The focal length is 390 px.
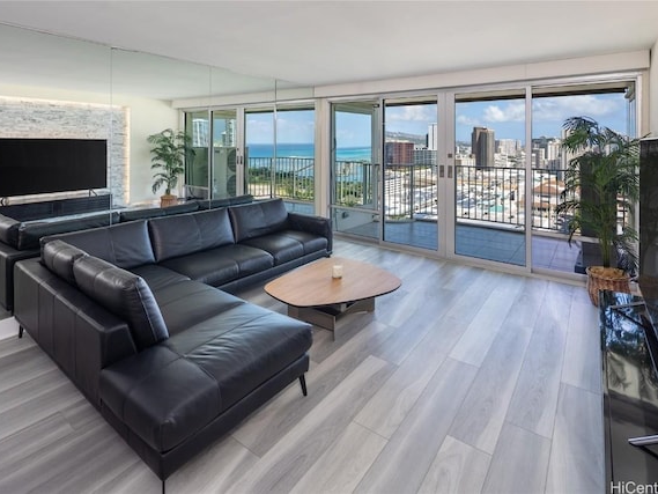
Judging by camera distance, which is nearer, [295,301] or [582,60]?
[295,301]

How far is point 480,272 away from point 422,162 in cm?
178

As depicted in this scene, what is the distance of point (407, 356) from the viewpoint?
2.61 m

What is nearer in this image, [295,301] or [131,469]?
[131,469]

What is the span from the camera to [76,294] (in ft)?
6.91

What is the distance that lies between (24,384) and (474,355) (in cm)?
282

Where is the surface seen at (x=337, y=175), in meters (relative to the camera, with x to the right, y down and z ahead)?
(0.14, -1.16, 6.26)

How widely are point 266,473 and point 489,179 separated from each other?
4.86 metres

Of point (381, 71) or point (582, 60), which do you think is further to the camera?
point (381, 71)

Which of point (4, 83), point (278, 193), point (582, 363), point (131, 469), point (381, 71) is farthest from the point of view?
point (278, 193)

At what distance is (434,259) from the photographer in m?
5.00

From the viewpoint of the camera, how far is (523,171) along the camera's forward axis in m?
4.44

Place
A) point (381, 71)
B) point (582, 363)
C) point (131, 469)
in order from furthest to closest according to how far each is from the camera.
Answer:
point (381, 71)
point (582, 363)
point (131, 469)

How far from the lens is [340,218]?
6.38 m

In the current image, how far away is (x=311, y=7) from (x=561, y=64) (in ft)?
9.24

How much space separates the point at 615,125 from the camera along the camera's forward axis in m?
3.94

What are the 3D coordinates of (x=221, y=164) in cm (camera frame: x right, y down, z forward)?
(-145, -111, 525)

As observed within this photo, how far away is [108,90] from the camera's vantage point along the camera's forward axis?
3604 millimetres

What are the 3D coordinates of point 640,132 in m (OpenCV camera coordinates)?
(2.96, -1.09, 3.62)

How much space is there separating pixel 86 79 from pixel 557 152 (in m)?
4.95

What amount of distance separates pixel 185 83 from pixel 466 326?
3.91m

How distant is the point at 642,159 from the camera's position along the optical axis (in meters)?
2.12

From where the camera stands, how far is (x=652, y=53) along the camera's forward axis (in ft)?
11.1
